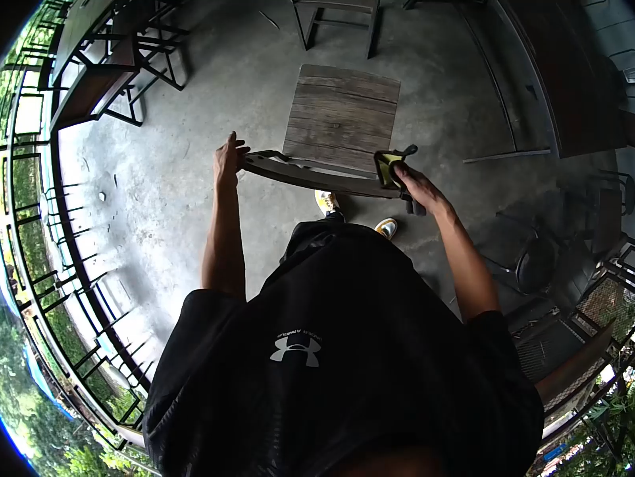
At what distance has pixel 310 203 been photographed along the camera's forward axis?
4.404 feet

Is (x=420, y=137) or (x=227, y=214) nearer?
(x=227, y=214)

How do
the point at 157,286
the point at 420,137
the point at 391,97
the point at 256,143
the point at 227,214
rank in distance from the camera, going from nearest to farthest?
the point at 227,214
the point at 391,97
the point at 420,137
the point at 256,143
the point at 157,286

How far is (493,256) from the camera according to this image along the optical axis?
3.979 ft

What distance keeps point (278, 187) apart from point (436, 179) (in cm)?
88.9

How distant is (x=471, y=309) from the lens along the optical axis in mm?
346

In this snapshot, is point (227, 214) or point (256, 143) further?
point (256, 143)

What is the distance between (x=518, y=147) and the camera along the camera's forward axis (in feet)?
3.358

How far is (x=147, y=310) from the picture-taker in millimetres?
1750

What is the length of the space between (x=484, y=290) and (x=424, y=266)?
1.116m

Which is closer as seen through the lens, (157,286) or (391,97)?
(391,97)

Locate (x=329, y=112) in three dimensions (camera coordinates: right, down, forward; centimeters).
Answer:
(3.7, -46.0, 81.5)

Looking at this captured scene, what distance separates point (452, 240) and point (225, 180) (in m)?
0.417

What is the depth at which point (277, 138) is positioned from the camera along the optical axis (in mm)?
1316

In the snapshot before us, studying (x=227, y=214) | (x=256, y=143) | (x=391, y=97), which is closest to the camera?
(x=227, y=214)

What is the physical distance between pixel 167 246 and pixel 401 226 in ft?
5.187

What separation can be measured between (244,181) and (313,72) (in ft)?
2.513

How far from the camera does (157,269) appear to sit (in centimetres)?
162.6

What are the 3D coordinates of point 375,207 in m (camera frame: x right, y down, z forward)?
(0.315, -0.172, 1.304)

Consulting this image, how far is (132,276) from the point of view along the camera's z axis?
1684 mm

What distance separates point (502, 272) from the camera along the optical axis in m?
0.969

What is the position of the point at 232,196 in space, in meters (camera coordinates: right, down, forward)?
(-0.156, -0.076, 0.426)

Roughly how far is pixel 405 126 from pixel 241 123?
0.940 metres
